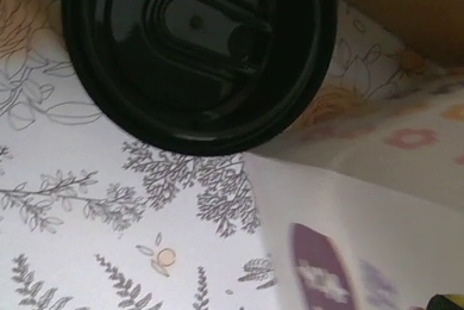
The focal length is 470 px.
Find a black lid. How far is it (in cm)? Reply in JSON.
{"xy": [200, 1], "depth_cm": 16.1}
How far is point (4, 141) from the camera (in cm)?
16.4
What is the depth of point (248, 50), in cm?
16.8
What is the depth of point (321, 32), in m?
0.156
